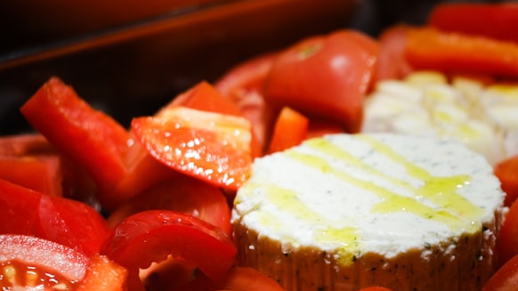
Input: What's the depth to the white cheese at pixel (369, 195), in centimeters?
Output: 45.2 centimetres.
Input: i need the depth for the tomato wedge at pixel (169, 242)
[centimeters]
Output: 41.2 centimetres.
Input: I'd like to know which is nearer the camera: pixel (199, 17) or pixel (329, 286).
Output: Pixel (329, 286).
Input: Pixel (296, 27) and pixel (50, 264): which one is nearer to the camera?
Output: Pixel (50, 264).
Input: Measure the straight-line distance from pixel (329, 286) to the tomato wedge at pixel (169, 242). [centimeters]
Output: 4.6 centimetres.
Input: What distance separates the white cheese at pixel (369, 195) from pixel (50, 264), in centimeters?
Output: 9.5 centimetres.
